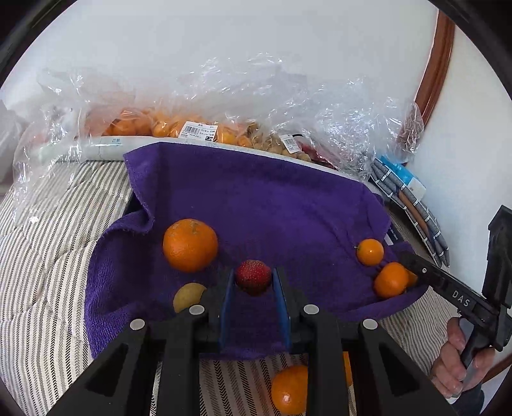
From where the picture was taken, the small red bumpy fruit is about 10.9 cm away.
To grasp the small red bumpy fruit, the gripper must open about 2.1 cm.
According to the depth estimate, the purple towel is 22.3 cm from the camera.
